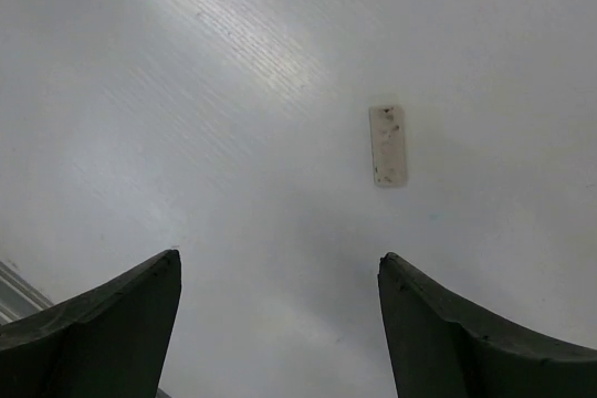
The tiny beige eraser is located 6.8 inches from the end effector's fingertips.
